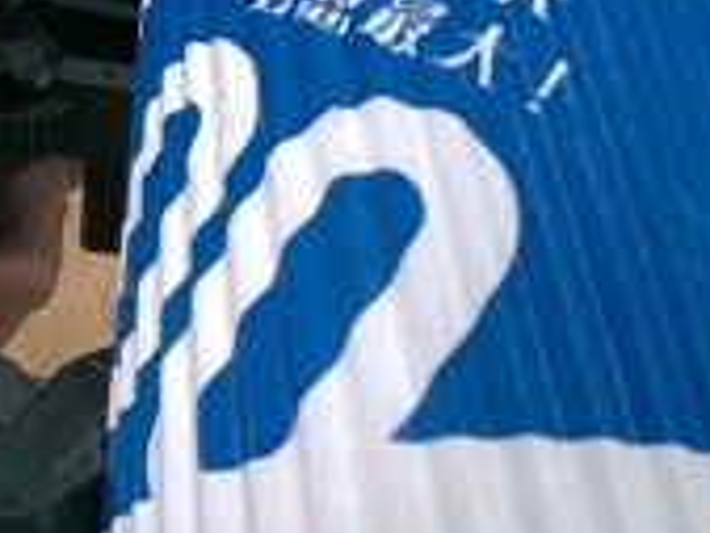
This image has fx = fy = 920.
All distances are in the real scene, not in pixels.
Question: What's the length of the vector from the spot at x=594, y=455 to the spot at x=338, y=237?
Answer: 1 in

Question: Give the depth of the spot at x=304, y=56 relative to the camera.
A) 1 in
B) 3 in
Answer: B) 3 in

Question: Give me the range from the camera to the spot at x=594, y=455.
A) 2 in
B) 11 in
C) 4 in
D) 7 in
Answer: A) 2 in

